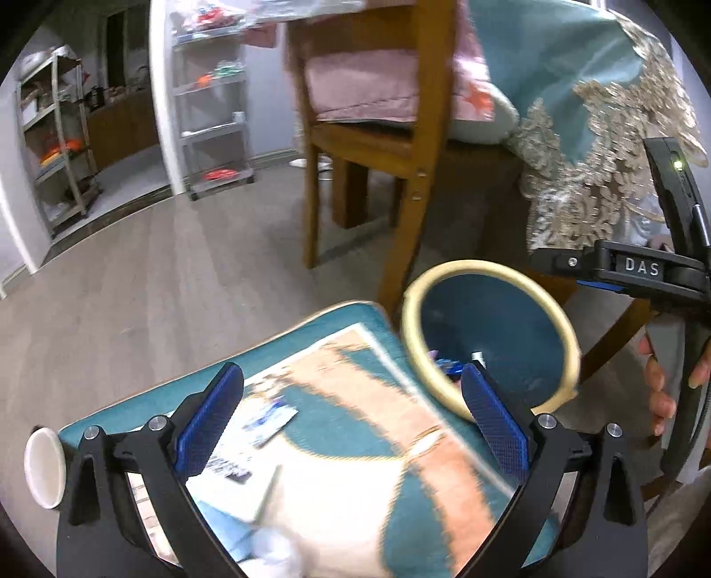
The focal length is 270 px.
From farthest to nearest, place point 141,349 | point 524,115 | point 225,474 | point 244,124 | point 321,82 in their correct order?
point 244,124
point 141,349
point 321,82
point 524,115
point 225,474

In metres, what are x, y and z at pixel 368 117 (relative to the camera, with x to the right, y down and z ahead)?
(0.026, -0.284, 0.385)

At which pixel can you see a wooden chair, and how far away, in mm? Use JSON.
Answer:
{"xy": [400, 147], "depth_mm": 370}

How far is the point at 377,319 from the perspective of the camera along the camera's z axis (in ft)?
1.170

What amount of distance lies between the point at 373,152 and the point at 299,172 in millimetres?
1064

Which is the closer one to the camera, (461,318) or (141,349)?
(461,318)

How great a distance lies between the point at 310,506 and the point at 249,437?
9.4 centimetres

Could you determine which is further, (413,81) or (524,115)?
(524,115)

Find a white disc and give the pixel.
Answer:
[45, 467]

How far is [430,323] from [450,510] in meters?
0.299

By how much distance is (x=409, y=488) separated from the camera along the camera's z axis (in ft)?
0.679

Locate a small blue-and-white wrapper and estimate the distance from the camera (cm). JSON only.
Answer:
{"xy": [269, 423], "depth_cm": 25.2}

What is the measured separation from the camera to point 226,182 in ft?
3.911

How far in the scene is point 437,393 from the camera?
258mm

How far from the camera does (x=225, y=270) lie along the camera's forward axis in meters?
0.772

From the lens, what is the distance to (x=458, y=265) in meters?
0.395

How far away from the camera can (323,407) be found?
26.9 cm

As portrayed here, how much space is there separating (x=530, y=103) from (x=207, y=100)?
136.6 cm

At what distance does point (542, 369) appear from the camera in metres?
0.341

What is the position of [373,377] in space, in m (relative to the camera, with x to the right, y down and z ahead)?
(0.024, 0.097, 0.292)
